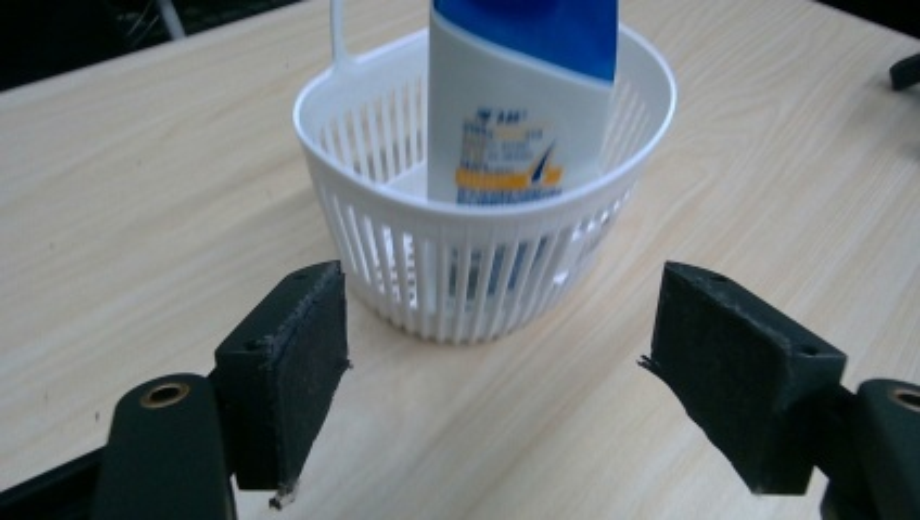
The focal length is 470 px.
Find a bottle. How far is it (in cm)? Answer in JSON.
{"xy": [521, 59], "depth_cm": 13.6}
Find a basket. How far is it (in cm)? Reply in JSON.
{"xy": [461, 269], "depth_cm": 17.3}
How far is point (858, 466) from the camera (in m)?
0.060
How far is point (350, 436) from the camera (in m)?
0.200
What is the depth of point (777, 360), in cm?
6.8
